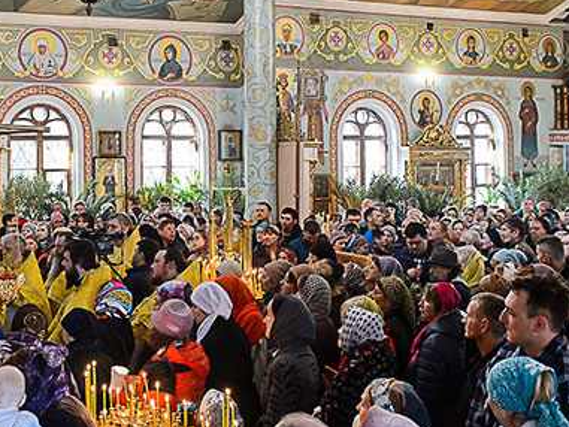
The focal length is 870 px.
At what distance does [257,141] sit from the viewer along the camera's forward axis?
1292 centimetres

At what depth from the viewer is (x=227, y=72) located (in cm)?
1752

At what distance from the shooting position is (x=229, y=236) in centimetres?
819

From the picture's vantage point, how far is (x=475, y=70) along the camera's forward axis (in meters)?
19.5

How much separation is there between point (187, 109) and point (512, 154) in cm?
763

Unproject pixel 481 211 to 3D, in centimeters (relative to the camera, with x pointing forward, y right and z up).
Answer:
(1324, 291, 6)

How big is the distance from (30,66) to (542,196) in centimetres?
1037

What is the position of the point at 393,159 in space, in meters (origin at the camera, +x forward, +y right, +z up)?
(18.94, 2.33, 1.20)

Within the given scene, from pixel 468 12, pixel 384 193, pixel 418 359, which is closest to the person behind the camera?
pixel 418 359

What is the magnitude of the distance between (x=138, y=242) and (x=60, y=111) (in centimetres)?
898

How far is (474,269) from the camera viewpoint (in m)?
6.79

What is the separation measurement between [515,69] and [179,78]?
26.1ft

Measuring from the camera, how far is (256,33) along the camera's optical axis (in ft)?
41.6

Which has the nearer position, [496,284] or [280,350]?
[280,350]

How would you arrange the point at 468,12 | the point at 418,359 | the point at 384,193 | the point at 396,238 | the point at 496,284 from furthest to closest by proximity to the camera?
the point at 468,12 → the point at 384,193 → the point at 396,238 → the point at 496,284 → the point at 418,359

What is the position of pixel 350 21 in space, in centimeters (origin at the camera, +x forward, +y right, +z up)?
(1791, 136, 400)

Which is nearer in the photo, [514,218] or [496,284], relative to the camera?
[496,284]

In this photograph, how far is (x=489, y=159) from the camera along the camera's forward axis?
2010 centimetres

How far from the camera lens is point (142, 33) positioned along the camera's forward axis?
1655cm

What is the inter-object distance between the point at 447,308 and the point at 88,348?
1.92m

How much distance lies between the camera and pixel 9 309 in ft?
18.1

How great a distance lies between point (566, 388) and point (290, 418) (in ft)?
4.73

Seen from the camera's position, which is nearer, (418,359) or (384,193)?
(418,359)
